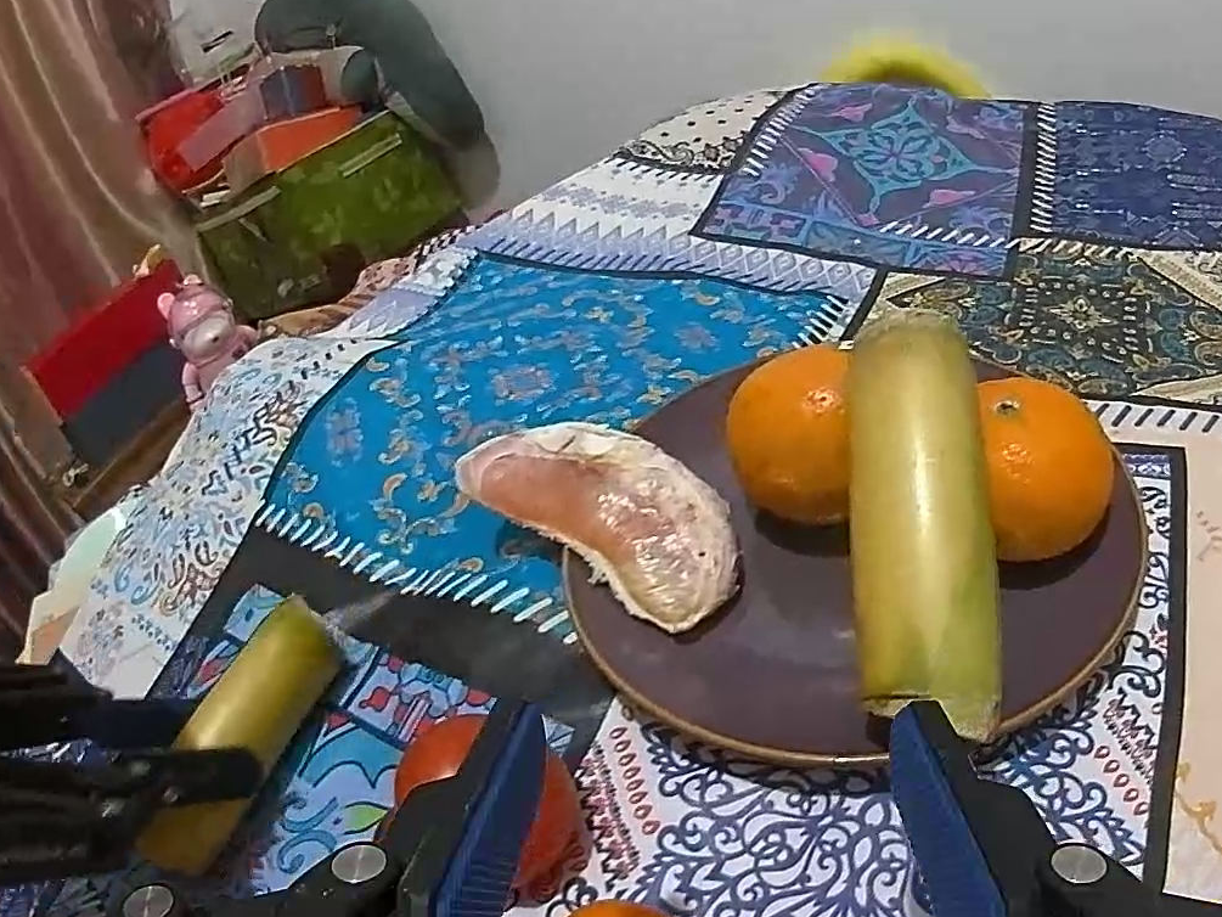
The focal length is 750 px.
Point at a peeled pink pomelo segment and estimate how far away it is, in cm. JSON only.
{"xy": [649, 529], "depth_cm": 24.7}
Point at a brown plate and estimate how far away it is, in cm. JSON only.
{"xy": [765, 678], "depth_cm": 21.8}
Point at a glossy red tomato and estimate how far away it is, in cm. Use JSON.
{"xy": [440, 749], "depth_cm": 18.3}
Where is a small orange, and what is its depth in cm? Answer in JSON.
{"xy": [1048, 453], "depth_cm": 20.5}
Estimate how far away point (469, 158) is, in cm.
150.1
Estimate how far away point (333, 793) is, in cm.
22.4
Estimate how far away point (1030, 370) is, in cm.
32.2
